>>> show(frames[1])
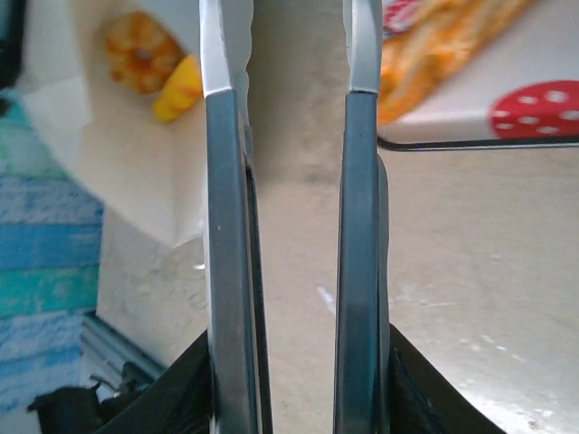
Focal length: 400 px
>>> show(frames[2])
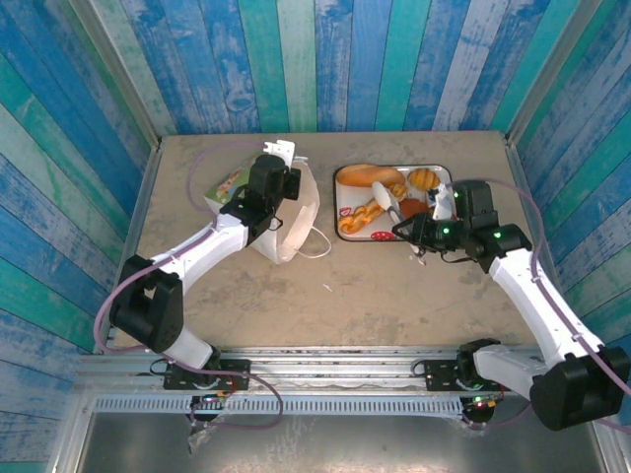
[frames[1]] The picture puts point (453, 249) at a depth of 270 millimeters.
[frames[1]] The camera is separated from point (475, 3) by 222 millimeters.
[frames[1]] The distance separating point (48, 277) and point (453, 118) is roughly 741 millimeters.
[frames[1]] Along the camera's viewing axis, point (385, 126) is 298 millimeters out.
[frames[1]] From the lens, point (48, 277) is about 731 millimeters away.
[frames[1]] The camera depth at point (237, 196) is 80 millimeters.
